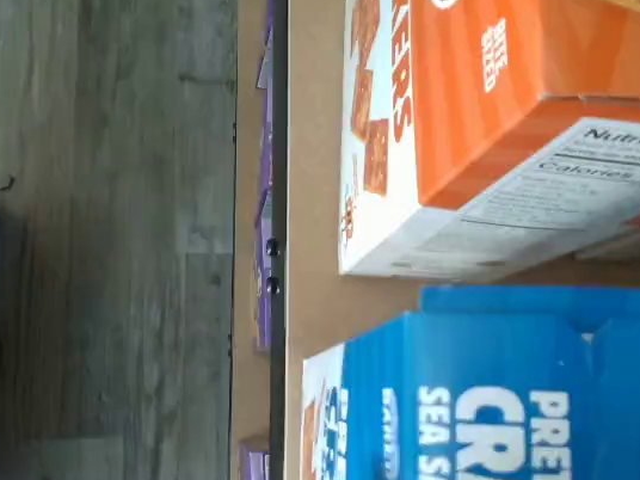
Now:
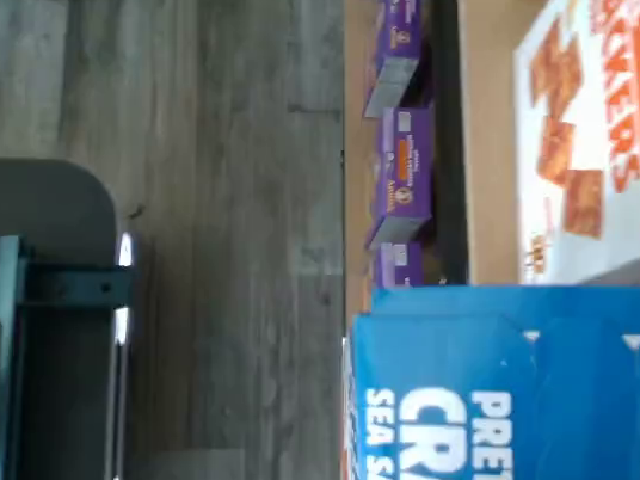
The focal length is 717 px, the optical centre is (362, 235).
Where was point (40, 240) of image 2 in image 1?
out of view
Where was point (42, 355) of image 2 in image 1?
out of view
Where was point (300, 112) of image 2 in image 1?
[191, 82]
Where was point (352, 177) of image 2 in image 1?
[244, 151]
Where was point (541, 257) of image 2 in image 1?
[350, 220]
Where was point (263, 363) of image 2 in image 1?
[145, 346]
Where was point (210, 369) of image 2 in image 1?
[87, 352]
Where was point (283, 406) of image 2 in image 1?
[166, 390]
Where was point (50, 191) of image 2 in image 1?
out of view
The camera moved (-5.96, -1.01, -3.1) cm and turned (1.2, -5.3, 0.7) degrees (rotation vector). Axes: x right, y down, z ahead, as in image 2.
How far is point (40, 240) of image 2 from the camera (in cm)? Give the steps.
In image 1: out of view, so can't triangulate
Depth by eye ≈ 71.6 cm
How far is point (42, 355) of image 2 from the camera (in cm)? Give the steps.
In image 1: out of view, so can't triangulate
Depth by eye ≈ 70.0 cm
